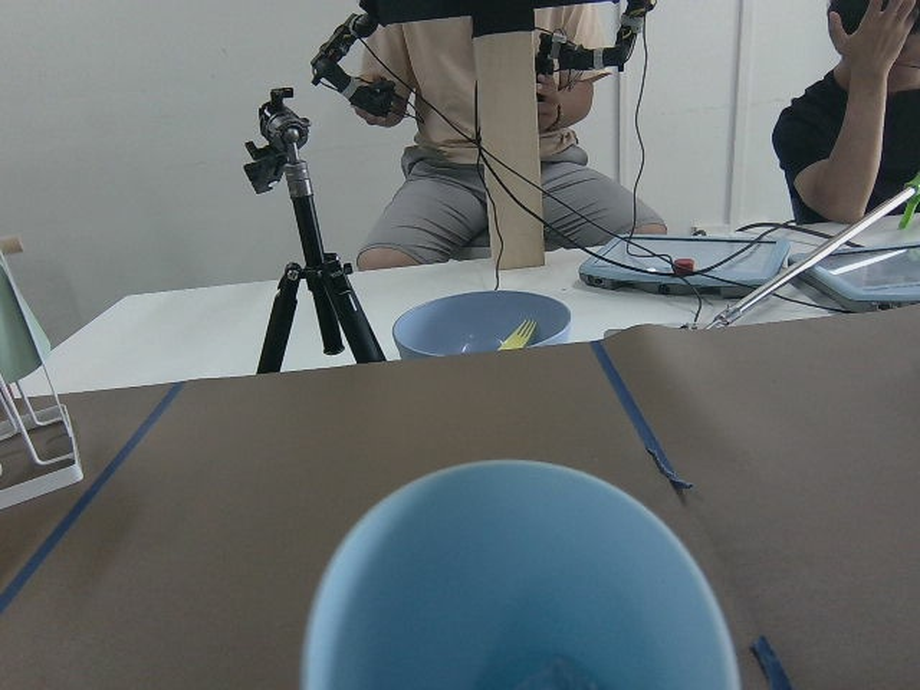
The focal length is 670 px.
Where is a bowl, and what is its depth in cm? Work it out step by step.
Position in the image: (470, 322)
Endpoints: (392, 330), (569, 312)
Span in pixels = √((569 - 392)² + (330 - 312)²) = 178 px
Physical span ≈ 19.7 cm
Distance = focal length · physical span / span in pixels = 670 · 19.7 / 178 = 74.2 cm
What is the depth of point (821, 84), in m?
1.43
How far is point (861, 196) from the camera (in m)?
1.31
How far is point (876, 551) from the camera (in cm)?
35.4
